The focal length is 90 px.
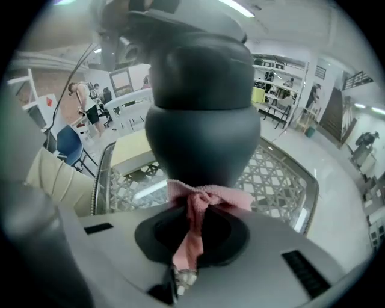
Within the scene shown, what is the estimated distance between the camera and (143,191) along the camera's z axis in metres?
0.202

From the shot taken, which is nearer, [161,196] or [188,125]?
[188,125]

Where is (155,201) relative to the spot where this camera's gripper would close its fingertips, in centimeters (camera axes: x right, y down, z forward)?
(-8.2, 5.3, 8.0)

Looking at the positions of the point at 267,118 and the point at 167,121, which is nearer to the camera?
the point at 167,121

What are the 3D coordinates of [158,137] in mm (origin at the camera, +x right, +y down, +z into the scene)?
(-36, -17, 88)

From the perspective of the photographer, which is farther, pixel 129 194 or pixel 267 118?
pixel 267 118

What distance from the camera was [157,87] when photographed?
85mm

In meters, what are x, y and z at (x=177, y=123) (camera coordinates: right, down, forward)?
(-0.016, -0.030, 0.083)

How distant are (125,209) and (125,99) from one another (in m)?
1.075

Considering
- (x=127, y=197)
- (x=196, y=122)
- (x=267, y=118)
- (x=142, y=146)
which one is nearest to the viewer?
(x=196, y=122)

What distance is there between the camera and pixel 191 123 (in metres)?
0.082

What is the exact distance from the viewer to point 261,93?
1692mm

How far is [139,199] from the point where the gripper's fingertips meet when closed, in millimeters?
158

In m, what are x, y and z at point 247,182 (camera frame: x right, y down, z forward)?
(0.134, 0.070, 0.210)

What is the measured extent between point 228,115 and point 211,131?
0.93 inches

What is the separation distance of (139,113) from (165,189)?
3.732ft

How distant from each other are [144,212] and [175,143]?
7.7 centimetres

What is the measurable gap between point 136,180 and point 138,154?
7.6cm

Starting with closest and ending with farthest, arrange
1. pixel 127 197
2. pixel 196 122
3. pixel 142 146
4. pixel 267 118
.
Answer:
pixel 196 122
pixel 127 197
pixel 142 146
pixel 267 118

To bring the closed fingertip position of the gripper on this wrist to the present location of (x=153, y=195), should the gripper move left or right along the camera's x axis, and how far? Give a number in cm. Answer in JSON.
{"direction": "left", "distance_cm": 9.0}

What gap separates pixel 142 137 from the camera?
272mm

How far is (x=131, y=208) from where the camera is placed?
6.74 inches

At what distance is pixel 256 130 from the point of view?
87 mm

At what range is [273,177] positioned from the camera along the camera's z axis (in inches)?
8.23

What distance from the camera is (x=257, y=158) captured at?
0.266 meters

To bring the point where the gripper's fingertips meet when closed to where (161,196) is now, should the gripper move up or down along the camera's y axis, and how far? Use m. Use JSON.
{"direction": "down", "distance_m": 0.044}

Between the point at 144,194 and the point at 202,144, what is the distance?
203mm
